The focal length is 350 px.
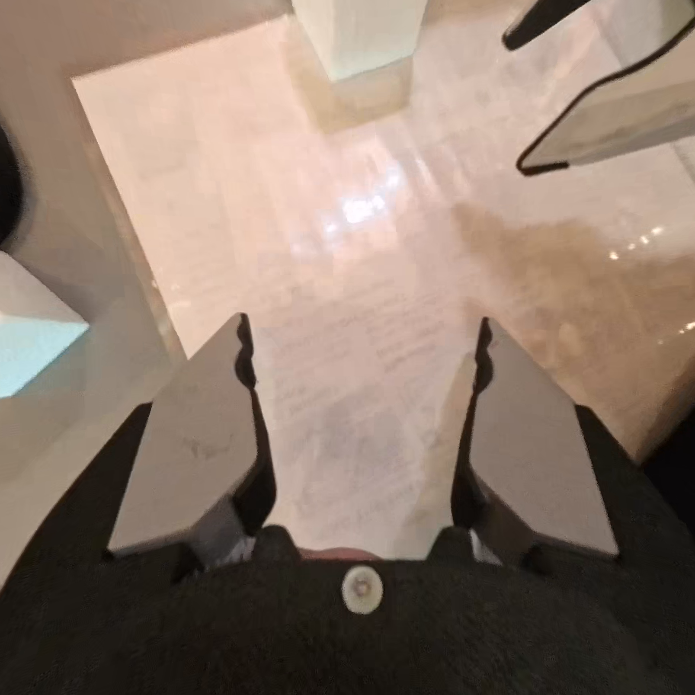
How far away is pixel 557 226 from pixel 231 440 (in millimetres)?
213

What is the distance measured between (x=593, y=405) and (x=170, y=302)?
0.796 ft

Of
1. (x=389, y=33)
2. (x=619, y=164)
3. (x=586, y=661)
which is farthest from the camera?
(x=619, y=164)

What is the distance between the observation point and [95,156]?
17.8cm

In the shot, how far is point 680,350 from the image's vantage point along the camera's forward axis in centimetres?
20.4

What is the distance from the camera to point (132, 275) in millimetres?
180

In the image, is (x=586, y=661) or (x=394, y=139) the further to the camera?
(x=394, y=139)

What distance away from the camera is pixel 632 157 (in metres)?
0.204

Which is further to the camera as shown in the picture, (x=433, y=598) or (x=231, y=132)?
(x=231, y=132)

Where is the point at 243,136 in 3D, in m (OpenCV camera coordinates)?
(-0.054, -0.110, 0.185)

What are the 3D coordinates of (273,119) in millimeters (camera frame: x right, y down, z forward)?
(-38, -120, 186)

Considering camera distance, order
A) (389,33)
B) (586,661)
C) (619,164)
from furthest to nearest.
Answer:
(619,164) > (389,33) > (586,661)

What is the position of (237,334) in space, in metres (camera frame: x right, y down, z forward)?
(-0.036, -0.004, 0.116)

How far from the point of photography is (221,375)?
98 mm

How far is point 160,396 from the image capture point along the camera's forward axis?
92 mm

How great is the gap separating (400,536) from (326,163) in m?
0.206

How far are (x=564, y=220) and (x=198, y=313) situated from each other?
21.3 cm

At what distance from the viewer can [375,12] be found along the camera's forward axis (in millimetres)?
154

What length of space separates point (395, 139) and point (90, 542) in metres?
0.210

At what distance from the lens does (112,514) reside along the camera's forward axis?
0.065 m

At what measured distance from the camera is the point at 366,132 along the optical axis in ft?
0.627

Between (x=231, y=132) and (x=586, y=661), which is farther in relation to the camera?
(x=231, y=132)

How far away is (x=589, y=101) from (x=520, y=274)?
11.2cm
